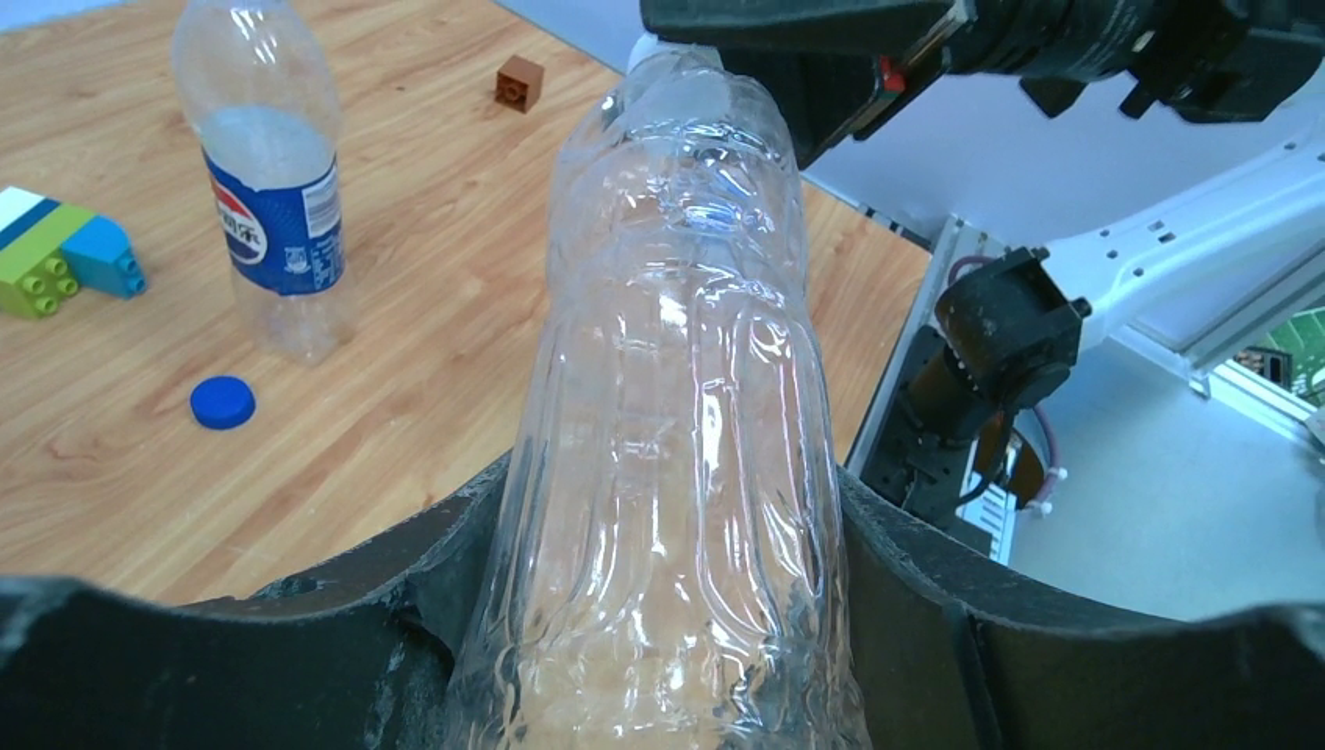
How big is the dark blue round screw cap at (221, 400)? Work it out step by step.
True span ~ 3.0 cm
Endpoints: (211, 379), (234, 425)
Span in the image = sqrt((234 - 211)**2 + (425 - 379)**2) = 51 px
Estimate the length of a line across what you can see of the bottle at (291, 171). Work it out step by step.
True span ~ 5.7 cm
Endpoints: (215, 192), (335, 159)
Span in the image = sqrt((335 - 215)**2 + (192 - 159)**2) = 124 px
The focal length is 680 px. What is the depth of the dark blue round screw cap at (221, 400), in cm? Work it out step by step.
Distance from the camera = focal length * true span / span in the image = 680 * 3.0 / 51 = 40.0 cm
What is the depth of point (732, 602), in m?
0.090
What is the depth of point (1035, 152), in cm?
67.4
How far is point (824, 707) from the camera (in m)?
0.089
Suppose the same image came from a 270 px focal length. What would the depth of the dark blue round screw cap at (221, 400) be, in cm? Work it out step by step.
Distance from the camera = focal length * true span / span in the image = 270 * 3.0 / 51 = 15.9 cm
